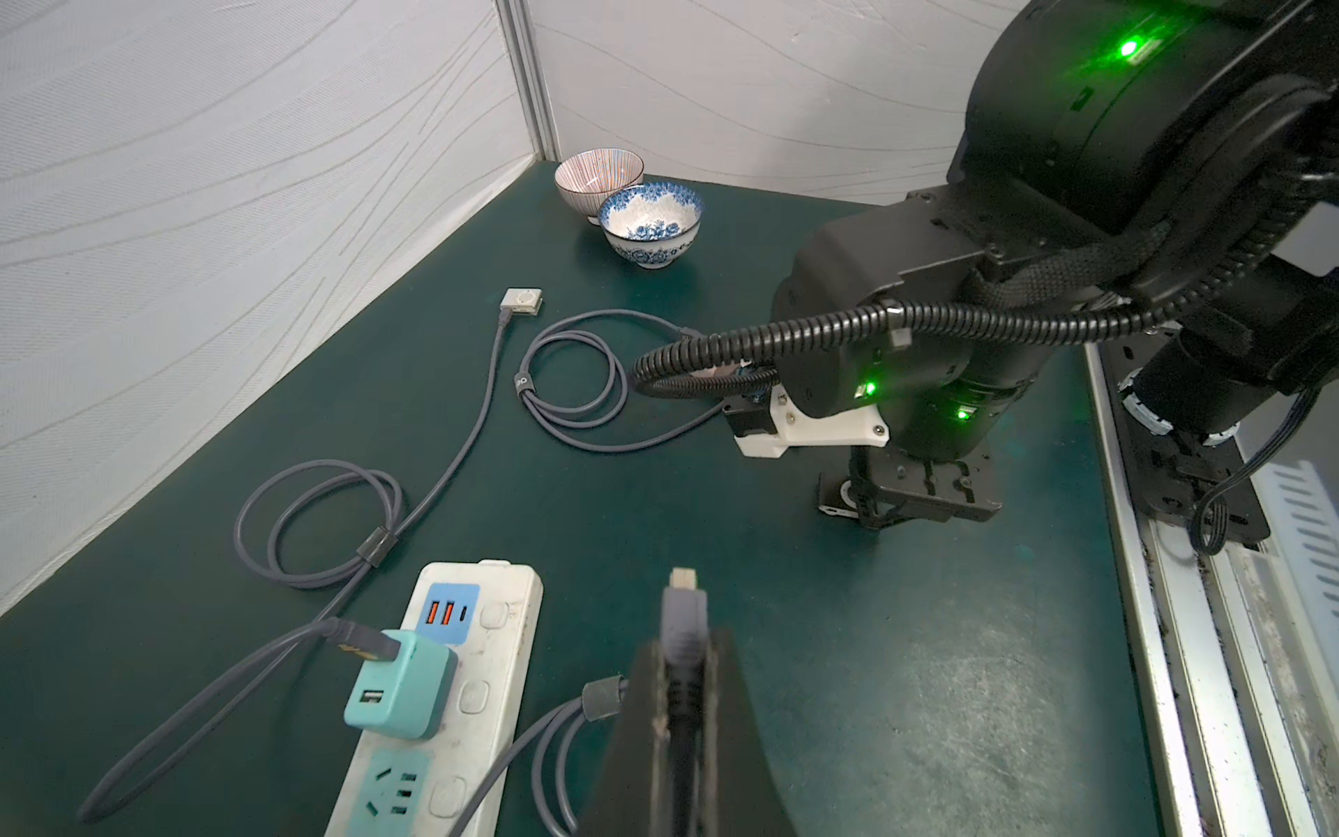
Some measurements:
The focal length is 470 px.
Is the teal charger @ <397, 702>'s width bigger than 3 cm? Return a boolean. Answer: true
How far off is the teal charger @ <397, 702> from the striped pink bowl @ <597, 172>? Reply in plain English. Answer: The teal charger @ <397, 702> lies at a distance from the striped pink bowl @ <597, 172> of about 58.2 cm.
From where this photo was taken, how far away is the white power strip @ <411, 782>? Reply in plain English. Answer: The camera is separated from the white power strip @ <411, 782> by 24.0 cm.
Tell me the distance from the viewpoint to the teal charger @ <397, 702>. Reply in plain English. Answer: The camera is separated from the teal charger @ <397, 702> by 22.6 cm.
